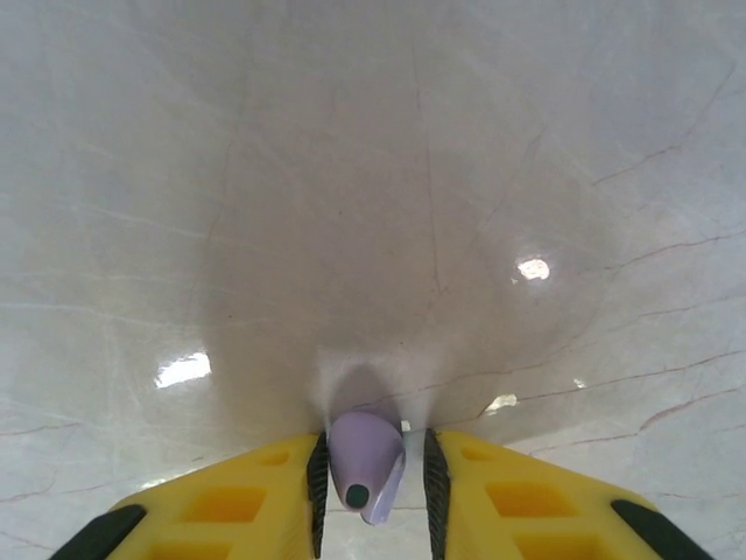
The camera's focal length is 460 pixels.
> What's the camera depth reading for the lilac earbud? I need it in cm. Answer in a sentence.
It's roughly 8 cm from the lens.
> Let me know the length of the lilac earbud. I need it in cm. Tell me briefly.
Around 2 cm, longest side.
